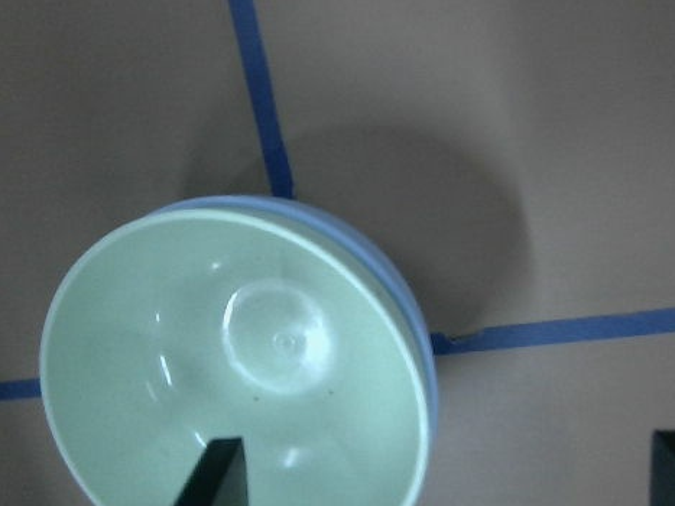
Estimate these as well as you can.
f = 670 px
Question: The gripper tips — how far from the green bowl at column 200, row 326 (cm)? Reply in plain English.
Answer: Distance is 14.5 centimeters.

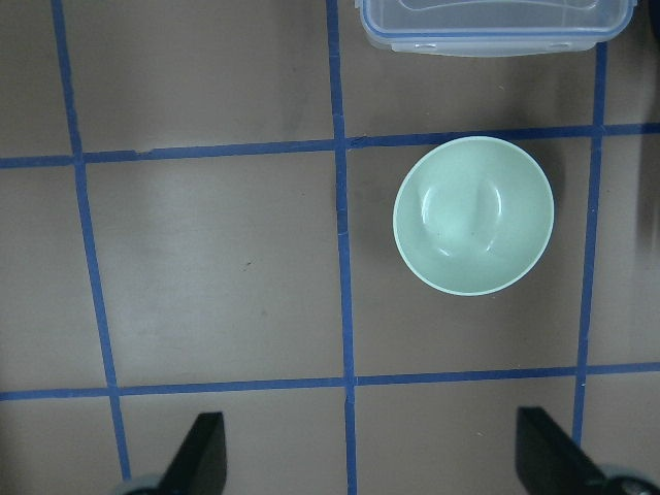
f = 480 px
Question: The gripper tips — how far from the green bowl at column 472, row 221 (cm)? Reply in plain English.
Answer: Distance is 32.6 centimeters.

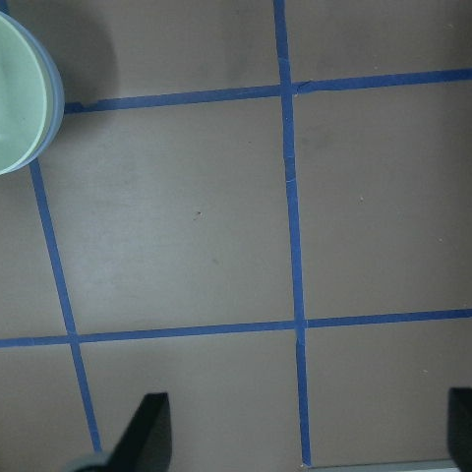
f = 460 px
Question: The gripper tips — how far from the green bowl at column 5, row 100 (cm)? Reply in plain English.
Answer: Distance is 40.8 centimeters.

